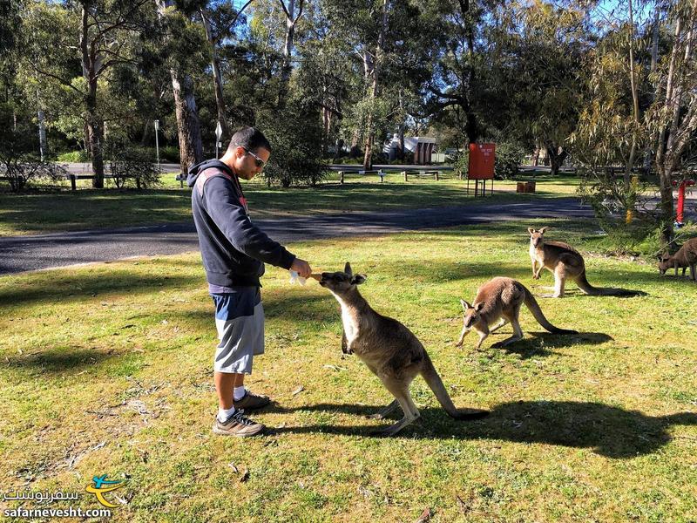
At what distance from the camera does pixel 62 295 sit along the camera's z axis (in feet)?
20.9

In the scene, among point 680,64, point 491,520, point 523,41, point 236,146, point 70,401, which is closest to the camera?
point 491,520

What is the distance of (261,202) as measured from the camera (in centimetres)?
1681

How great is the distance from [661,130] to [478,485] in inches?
299

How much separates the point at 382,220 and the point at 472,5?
23.2 metres

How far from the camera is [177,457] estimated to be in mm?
3137

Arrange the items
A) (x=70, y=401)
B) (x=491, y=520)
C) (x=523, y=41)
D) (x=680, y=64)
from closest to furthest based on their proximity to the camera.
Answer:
1. (x=491, y=520)
2. (x=70, y=401)
3. (x=680, y=64)
4. (x=523, y=41)

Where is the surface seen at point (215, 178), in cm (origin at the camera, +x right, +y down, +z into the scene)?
(-78, -49, 308)

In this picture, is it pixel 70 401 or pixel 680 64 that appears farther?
pixel 680 64

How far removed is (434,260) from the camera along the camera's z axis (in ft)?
28.2

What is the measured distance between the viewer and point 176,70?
62.8ft

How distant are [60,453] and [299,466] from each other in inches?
56.8

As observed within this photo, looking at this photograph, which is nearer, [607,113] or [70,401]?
[70,401]

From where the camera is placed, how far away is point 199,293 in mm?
6500

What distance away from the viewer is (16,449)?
3160 millimetres

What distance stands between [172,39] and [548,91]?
13974 mm

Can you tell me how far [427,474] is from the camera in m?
3.00

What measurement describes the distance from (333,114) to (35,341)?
4655 cm

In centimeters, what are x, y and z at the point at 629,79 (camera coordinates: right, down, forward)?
(496, -321, 927)

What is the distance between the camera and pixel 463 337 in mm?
4668

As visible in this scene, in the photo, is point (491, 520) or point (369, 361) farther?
point (369, 361)

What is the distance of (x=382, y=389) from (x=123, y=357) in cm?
226

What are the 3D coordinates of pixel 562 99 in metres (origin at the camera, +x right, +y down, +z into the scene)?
(3.95, -2.98, 9.70)
